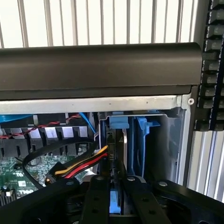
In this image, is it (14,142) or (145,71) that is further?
(14,142)

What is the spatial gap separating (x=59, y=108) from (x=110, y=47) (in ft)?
0.196

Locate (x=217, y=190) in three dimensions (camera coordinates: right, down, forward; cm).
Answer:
(21.4, 15.9, 38.5)

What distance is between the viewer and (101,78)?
5.26 inches

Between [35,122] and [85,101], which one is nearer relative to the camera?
[85,101]

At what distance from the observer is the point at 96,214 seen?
0.071 m

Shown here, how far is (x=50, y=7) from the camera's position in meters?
0.276

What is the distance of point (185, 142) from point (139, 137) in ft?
0.178

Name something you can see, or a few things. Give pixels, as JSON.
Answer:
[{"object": "disk", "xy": [117, 205]}]

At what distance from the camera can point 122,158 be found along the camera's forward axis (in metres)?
0.175

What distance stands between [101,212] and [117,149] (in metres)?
0.100

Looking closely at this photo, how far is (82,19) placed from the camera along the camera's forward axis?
0.284 metres

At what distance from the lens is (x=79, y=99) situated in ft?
0.451

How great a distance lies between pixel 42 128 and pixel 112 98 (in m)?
0.117

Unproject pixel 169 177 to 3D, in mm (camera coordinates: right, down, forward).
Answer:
(59, 67, 192)

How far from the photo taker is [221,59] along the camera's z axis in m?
0.283

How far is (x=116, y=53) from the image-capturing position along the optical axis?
134 mm

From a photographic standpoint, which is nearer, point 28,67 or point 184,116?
point 28,67
